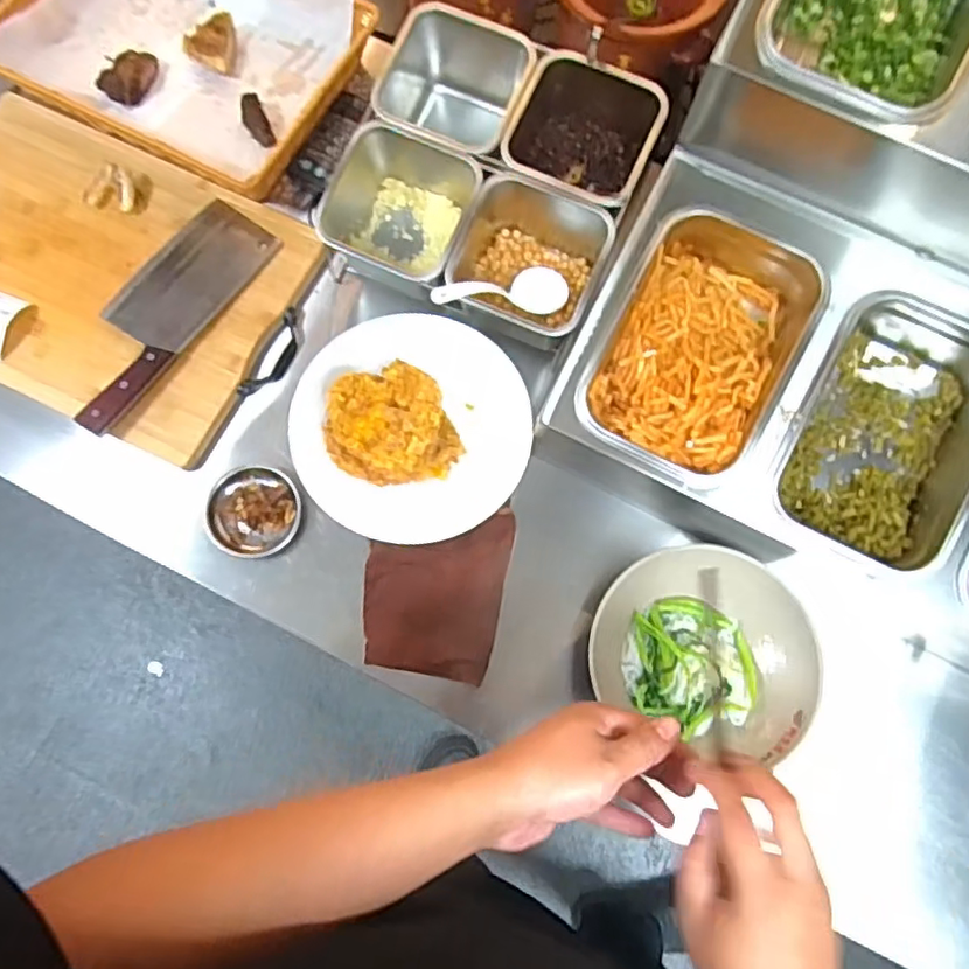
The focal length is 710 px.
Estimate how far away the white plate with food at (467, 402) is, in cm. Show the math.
Edge pixels: (287, 428), (532, 428)
True size across the view: about 24.3 cm
Apparent size = 532 - 287 = 245 px
Depth = focal length * true size / apparent size = 710 * 24.3 / 245 = 70.4 cm
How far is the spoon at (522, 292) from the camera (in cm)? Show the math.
Edge pixels: (432, 289), (566, 304)
True size across the view: about 13.5 cm
Apparent size = sqrt((566 - 432)^2 + (304 - 289)^2) = 135 px
Depth = focal length * true size / apparent size = 710 * 13.5 / 135 = 71.0 cm
